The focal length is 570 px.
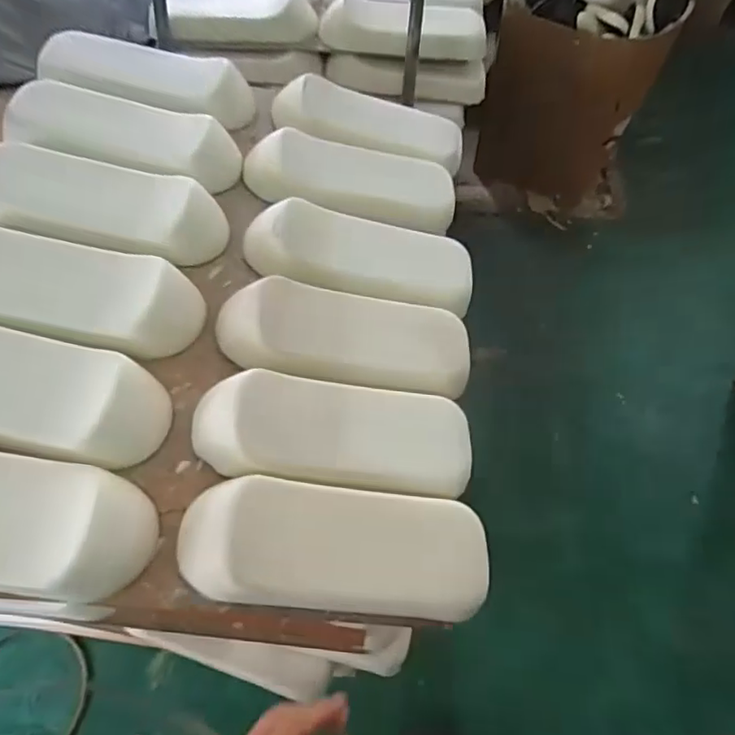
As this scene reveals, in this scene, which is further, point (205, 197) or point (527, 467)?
point (527, 467)

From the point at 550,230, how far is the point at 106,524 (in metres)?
1.85

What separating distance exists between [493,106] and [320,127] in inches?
42.14

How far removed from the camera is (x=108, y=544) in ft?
2.32

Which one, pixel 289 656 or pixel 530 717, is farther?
pixel 530 717

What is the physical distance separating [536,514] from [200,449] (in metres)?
0.93

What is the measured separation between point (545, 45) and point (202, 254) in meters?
1.47

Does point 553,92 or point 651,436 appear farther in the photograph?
point 553,92

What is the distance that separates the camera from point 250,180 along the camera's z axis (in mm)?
1119

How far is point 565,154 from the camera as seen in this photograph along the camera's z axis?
2040 millimetres

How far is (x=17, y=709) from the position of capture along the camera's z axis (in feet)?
4.25

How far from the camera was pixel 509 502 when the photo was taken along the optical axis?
4.787ft

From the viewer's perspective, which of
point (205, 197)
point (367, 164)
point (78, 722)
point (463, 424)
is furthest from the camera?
point (78, 722)

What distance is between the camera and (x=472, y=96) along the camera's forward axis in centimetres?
154.6

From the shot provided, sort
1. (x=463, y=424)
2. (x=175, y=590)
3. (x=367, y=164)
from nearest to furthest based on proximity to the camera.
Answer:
(x=175, y=590), (x=463, y=424), (x=367, y=164)

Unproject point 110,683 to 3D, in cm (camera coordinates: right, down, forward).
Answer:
(-59.8, 73.6, 132.7)

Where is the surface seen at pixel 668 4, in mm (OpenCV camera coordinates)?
(890, -1073, 1683)

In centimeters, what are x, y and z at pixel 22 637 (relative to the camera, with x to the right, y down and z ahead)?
(-80.5, 63.1, 132.9)

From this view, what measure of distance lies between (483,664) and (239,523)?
86.1 cm

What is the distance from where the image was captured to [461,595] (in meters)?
0.82

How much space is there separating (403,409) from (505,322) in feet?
4.33

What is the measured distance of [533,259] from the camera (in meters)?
2.08

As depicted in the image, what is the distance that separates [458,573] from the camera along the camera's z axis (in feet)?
2.71
